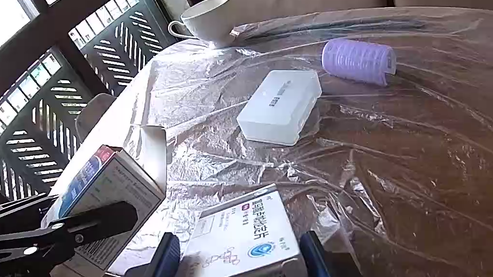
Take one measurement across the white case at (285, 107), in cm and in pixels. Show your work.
Real span ~ 5.7 cm
Endpoints: (254, 92), (308, 118)
Span in pixels = sqrt((308 - 254)**2 + (118 - 92)**2) = 60 px
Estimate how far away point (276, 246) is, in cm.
10.4
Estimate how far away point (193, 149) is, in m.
0.299
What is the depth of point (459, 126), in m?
0.197
